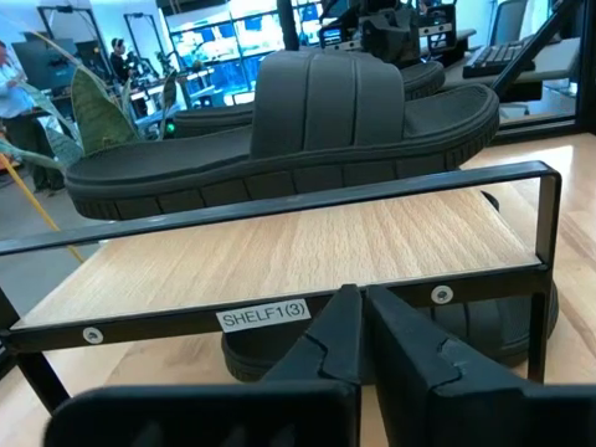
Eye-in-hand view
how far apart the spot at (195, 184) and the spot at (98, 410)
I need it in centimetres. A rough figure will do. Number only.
20
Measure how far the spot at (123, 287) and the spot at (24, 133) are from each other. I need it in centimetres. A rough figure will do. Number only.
467
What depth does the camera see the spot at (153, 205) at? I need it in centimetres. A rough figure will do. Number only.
24
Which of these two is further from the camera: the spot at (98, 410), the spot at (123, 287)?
spot at (123, 287)
